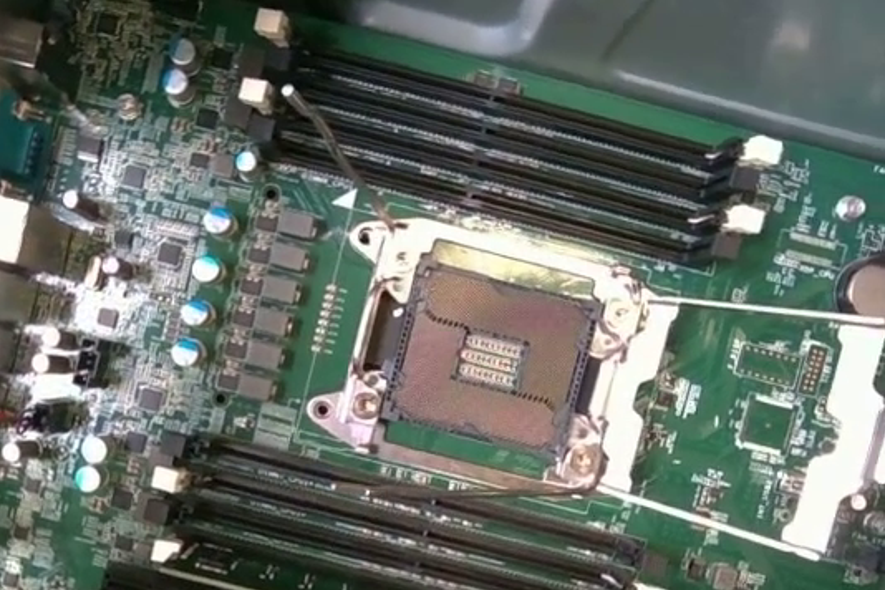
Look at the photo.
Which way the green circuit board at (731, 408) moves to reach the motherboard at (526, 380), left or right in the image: left.
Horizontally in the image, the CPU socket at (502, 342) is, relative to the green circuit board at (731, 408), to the left.
